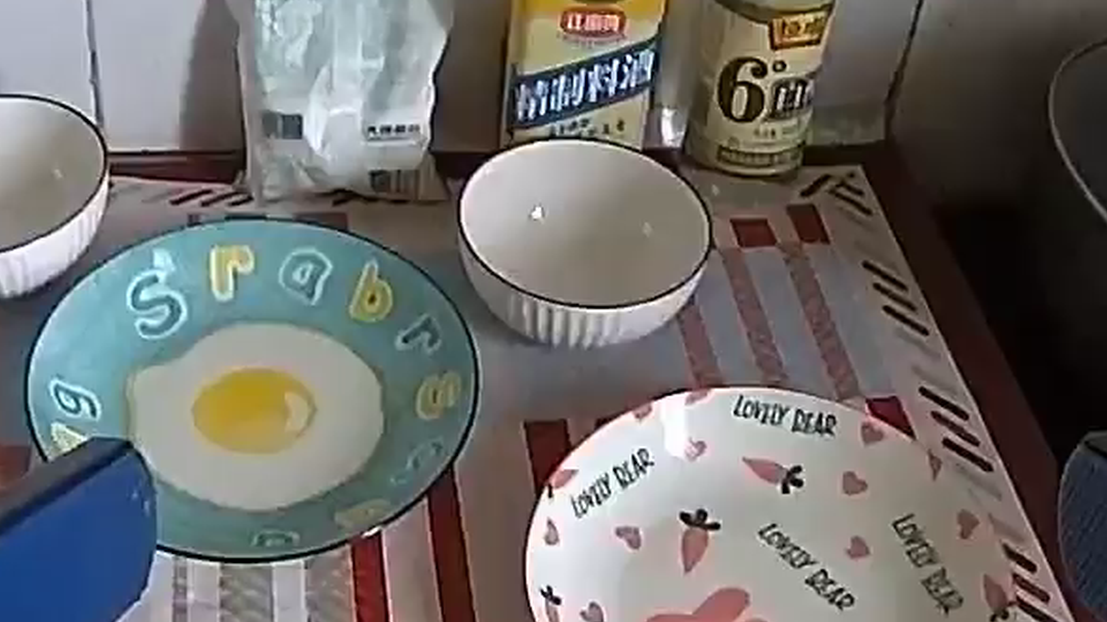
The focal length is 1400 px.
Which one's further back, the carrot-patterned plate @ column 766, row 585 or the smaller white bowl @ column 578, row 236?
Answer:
The smaller white bowl.
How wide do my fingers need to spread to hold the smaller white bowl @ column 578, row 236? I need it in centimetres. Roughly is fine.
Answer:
12 centimetres.
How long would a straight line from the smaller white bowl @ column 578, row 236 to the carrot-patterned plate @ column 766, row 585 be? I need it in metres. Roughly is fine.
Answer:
0.20 metres.
